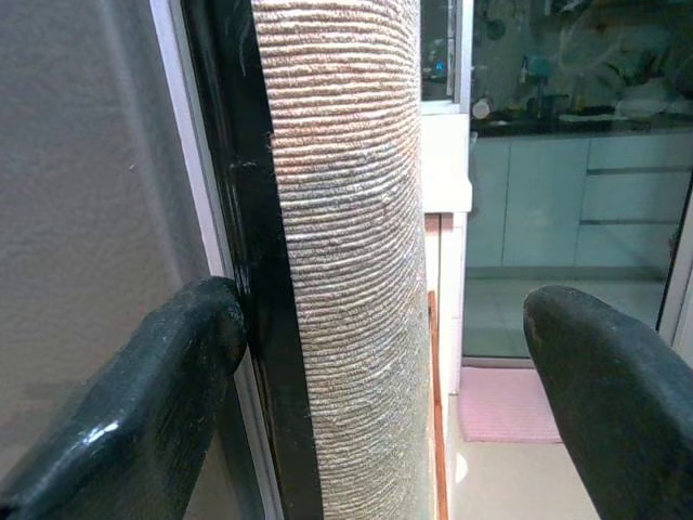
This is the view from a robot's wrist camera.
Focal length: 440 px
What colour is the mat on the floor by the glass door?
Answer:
The mat is pink.
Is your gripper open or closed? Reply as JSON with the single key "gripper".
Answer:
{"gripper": "open"}
Can you see whether the spot at pixel (x=337, y=108) or the spot at pixel (x=460, y=101) is farther from the camera?
Answer:
The spot at pixel (x=460, y=101)
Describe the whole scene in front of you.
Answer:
You are indoors, close to a tall rounded post wrapped in rope-like ridged material, next to a grey panel with a black edge. To the right, a glass door shows a kitchen with pale cabinets and a cluttered dark counter. A mat lies on the light floor in front of the door.
